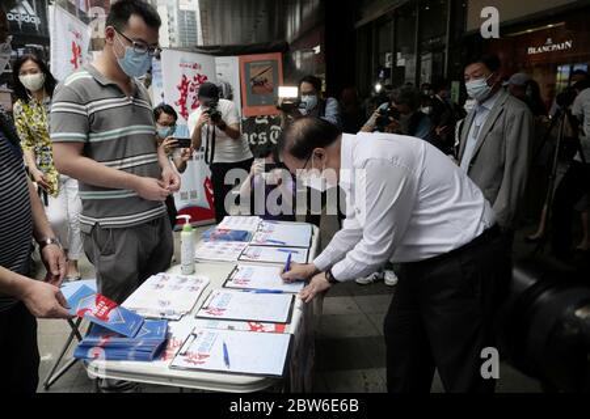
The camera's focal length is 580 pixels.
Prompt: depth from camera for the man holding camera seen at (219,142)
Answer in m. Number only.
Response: 4.12

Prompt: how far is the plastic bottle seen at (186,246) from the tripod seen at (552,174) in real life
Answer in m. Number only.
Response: 2.94

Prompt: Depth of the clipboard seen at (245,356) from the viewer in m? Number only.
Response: 1.62

